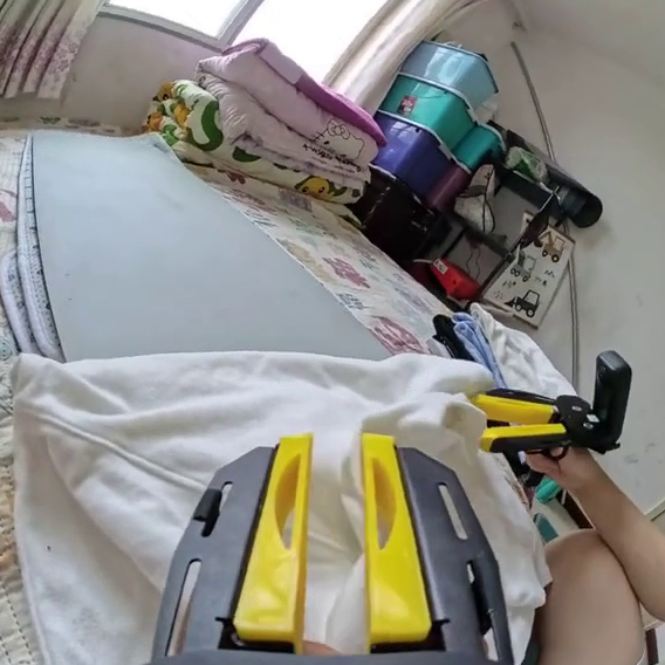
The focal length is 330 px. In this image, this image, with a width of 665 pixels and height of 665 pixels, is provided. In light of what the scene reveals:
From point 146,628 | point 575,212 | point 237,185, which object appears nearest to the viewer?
point 146,628

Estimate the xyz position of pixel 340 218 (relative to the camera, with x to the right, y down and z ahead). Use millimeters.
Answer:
(49, -773, 2222)

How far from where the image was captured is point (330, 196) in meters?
2.166

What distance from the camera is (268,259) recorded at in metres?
0.823

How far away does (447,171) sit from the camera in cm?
279.6

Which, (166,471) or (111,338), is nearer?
(166,471)

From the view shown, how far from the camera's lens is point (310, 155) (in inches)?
71.55

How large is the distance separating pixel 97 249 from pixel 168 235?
181mm

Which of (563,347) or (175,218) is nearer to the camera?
(175,218)

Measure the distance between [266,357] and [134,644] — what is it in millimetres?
359

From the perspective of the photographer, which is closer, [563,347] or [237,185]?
[237,185]

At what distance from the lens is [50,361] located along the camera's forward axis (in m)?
0.230

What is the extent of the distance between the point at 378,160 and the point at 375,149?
656mm

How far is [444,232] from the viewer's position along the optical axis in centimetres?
332.5

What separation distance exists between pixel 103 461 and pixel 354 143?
2.134 metres

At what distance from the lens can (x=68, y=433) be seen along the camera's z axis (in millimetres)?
221

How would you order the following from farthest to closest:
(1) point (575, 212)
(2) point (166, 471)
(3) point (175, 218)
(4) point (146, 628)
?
1. (1) point (575, 212)
2. (3) point (175, 218)
3. (2) point (166, 471)
4. (4) point (146, 628)

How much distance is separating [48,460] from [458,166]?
3.343m

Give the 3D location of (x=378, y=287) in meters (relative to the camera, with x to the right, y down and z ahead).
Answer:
(0.182, -0.183, 1.335)

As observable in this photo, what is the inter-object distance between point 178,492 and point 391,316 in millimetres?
945

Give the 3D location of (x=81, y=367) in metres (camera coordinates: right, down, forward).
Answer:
(-0.244, 0.017, 0.269)

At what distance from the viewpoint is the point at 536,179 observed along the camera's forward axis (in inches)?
99.89

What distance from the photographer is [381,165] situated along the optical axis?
262.3 centimetres
